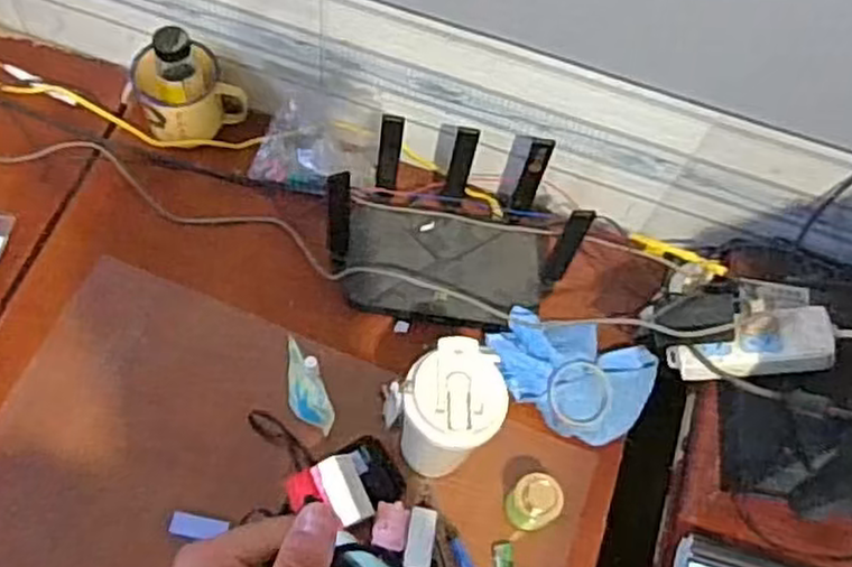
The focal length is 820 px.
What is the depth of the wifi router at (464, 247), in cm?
86.9
